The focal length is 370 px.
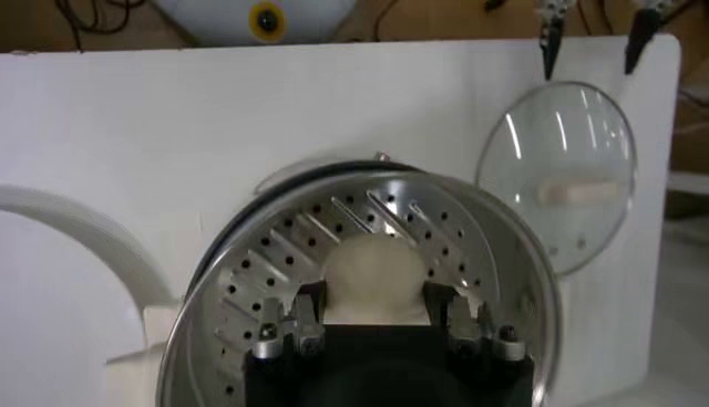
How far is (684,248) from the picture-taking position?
127.2cm

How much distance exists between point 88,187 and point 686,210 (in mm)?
2136

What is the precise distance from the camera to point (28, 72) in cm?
34.3

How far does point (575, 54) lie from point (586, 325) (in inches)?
17.29

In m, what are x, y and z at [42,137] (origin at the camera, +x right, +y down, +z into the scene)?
(-0.308, -0.068, 0.355)

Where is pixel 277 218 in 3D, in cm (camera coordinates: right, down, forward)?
(-6.2, 0.8, 28.0)

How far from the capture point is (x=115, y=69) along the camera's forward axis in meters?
0.363

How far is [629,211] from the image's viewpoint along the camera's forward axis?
596mm

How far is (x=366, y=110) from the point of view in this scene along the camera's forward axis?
1.462 feet

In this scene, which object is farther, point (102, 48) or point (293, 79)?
point (102, 48)

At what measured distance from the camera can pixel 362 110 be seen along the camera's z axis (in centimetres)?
44.5

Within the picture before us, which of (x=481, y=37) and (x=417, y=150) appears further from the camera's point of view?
(x=481, y=37)

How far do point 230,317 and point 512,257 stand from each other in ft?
0.784

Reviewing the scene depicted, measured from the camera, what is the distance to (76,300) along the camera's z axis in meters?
0.378

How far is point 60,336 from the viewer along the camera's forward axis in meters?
0.383

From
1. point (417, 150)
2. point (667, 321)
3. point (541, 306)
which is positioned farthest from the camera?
point (667, 321)

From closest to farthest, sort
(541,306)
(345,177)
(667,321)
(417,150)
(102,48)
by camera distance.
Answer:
(345,177) → (541,306) → (417,150) → (667,321) → (102,48)

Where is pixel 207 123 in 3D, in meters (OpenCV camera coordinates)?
(-0.163, -0.092, 0.397)

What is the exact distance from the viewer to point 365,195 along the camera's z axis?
0.981 feet

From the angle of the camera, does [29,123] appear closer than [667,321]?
Yes

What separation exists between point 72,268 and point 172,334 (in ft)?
0.803

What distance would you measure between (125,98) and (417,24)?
1.106 meters

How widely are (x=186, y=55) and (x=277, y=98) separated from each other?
0.329 ft
